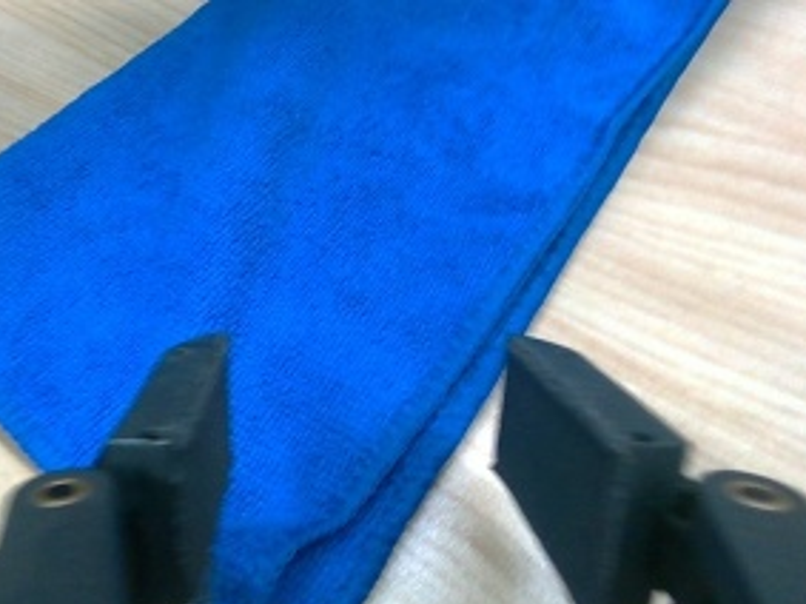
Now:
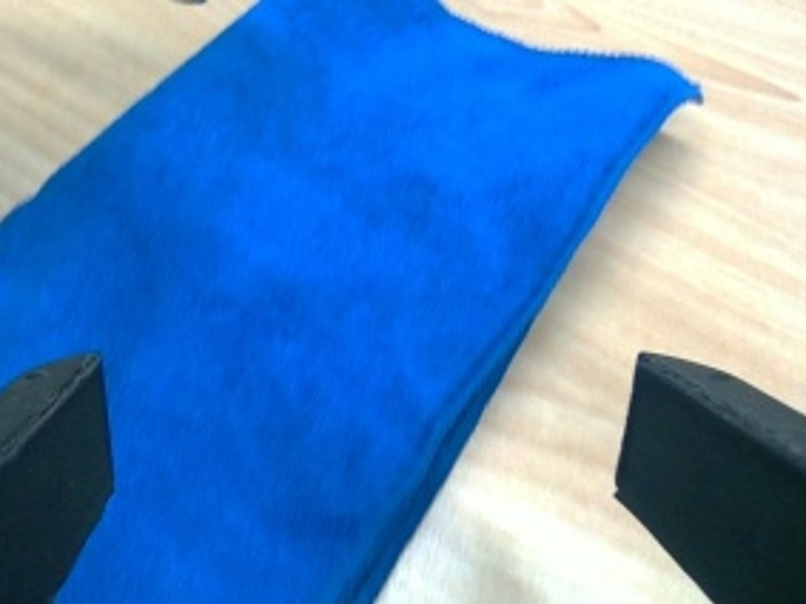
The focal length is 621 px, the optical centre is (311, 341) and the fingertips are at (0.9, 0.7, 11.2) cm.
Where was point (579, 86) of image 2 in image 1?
out of view
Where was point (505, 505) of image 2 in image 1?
[669, 206]
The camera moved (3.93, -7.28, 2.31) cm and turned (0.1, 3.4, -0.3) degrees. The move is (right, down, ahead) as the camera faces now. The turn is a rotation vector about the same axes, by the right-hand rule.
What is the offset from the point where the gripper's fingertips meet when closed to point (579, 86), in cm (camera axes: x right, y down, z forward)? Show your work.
Match in image 1: out of view, so can't triangulate
Depth: about 19.7 cm
Right of the camera = (x - centre x) * depth / focal length = (579 - 311) * 19.7 / 621 = 8.5 cm
Down from the camera = (y - centre y) * depth / focal length = (86 - 341) * 19.7 / 621 = -8.1 cm
Offset = (right, down, depth) - fingertips = (8.5, -8.1, 19.7) - (0.9, 0.7, 11.2) = (7.6, -8.8, 8.5) cm
Between the fingers? no
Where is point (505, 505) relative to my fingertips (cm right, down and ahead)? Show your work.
Match in image 1: (669, 206)
Lens distortion: small
Without the rotation = (669, 206) rotated by (-0.1, -3.4, 0.3) degrees = (622, 213)
Shift in y = 213 - 505 = -292 px
Pixels from centre = 213 - 341 = -128 px
Depth = (focal length * move down - pixels from centre * move ahead) / shift = (621 * (-7.28) - (-128) * 2.31) / (-292) = (-4520.88 - (-295.68)) / (-292) = -4225.2 / (-292) = 14.5 cm
Right of the camera = (x - centre x) * depth / focal length = (505 - 311) * 14.5 / 621 = 4.5 cm
Down from the camera = (y - centre y) * depth / focal length = (505 - 341) * 14.5 / 621 = 3.8 cm
Offset = (right, down, depth) - fingertips = (4.5, 3.8, 14.5) - (0.9, 0.7, 11.2) = (3.6, 3.1, 3.3) cm
Between the fingers? no
